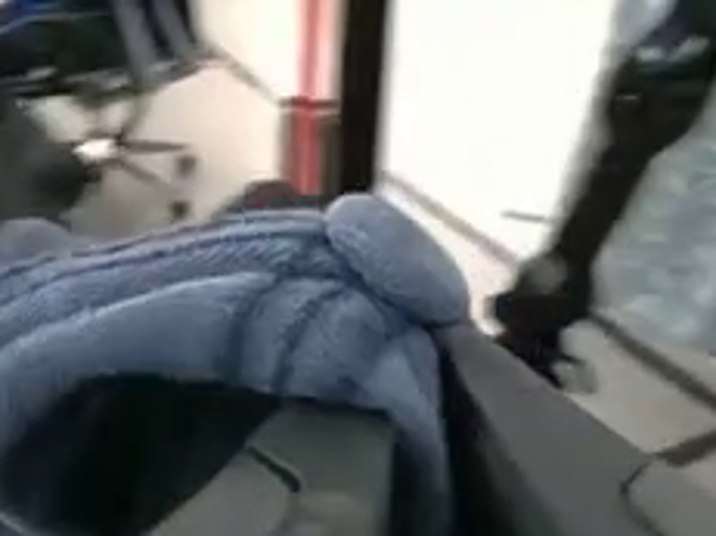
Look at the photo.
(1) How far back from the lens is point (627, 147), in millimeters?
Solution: 886
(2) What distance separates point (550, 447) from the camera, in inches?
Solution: 3.0
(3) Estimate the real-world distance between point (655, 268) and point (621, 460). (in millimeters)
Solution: 2947
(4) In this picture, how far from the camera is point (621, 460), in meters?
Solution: 0.075
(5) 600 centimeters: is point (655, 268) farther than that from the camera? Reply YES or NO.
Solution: NO
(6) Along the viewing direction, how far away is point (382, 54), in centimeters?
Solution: 75.2
